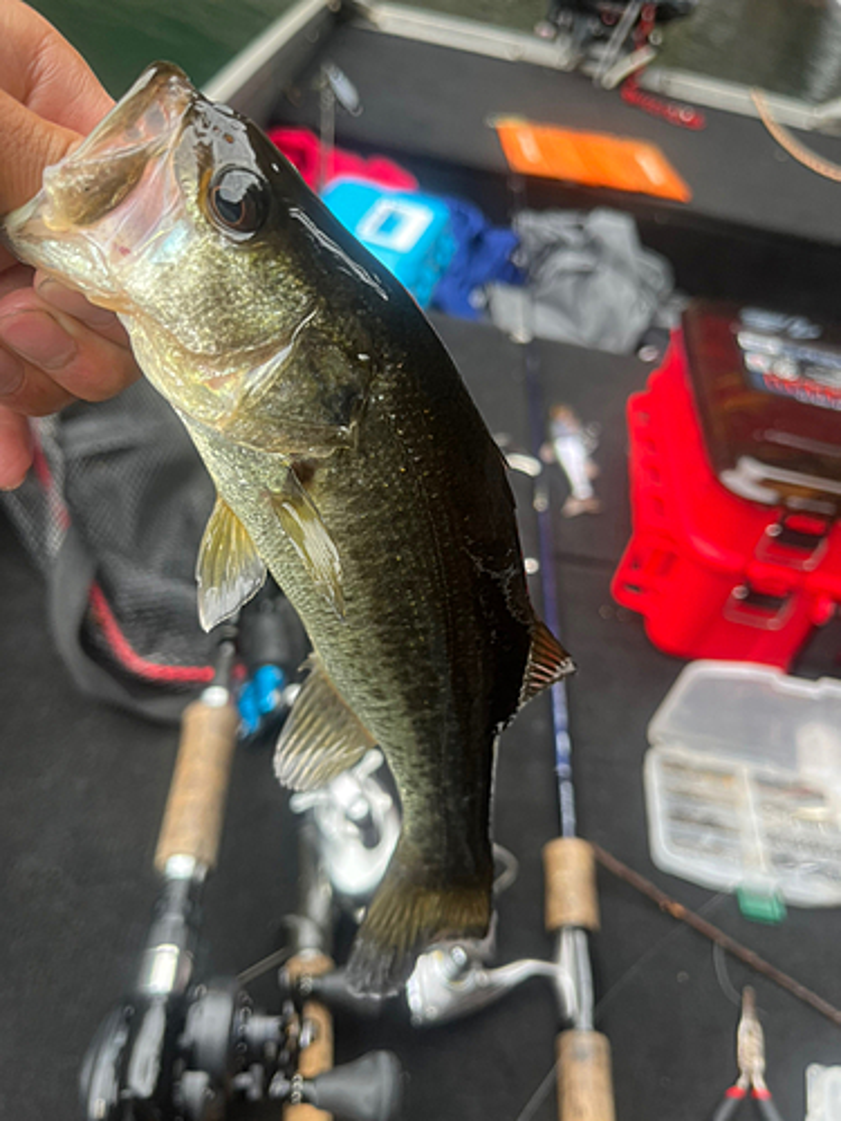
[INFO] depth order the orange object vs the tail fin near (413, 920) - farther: orange object
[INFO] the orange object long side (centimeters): 19
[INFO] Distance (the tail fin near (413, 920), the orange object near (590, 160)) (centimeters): 84
